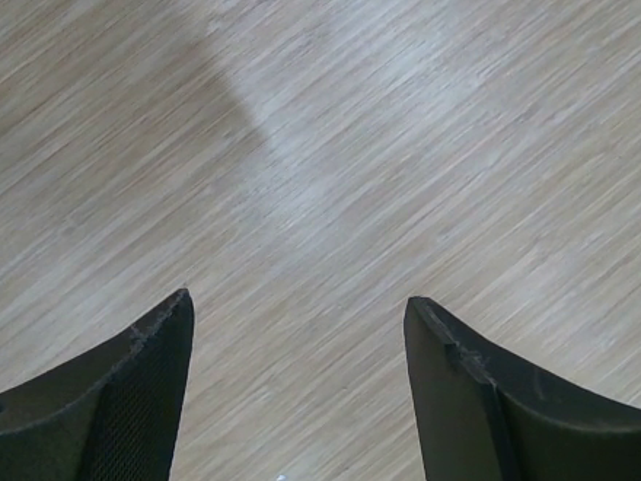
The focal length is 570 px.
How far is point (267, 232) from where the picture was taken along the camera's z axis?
232 millimetres

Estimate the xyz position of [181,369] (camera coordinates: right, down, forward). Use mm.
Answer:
(-33, 30, 135)

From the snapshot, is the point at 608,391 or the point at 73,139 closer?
the point at 73,139

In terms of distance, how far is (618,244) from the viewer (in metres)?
0.301

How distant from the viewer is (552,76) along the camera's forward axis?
0.248m

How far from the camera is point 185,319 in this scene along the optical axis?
138 mm

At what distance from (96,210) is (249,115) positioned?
0.215ft

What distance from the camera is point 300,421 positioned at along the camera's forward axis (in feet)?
0.907

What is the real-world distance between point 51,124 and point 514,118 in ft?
0.610

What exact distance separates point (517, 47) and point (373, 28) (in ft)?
0.218

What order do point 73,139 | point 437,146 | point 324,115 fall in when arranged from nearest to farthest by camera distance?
1. point 73,139
2. point 324,115
3. point 437,146

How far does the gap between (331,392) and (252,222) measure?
99 millimetres

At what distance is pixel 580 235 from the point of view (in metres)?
0.290

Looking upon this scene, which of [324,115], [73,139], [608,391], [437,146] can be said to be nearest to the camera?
[73,139]

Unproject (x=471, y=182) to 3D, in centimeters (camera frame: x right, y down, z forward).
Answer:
(6.7, -2.6, 25.5)

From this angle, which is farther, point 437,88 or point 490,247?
point 490,247

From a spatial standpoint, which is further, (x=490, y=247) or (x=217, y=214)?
(x=490, y=247)

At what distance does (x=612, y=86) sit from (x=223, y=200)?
0.184 m

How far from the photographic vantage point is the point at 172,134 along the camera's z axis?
20.5cm

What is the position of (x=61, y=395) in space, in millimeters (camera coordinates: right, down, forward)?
(-37, 22, 82)

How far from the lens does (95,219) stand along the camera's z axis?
0.680ft

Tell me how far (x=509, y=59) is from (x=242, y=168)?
0.120m

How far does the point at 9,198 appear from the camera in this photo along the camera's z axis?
19.5cm
